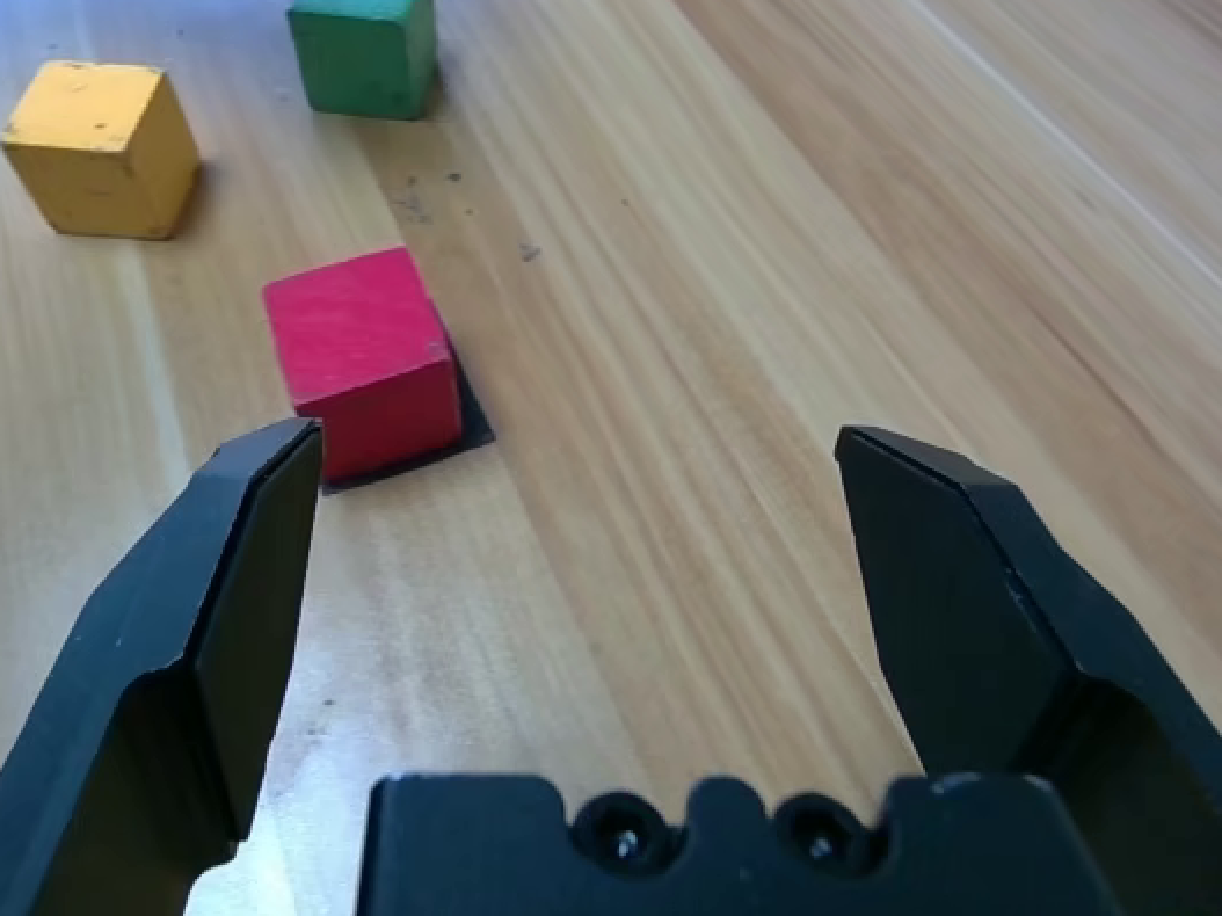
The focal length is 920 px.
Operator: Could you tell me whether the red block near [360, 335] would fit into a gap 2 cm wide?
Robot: No
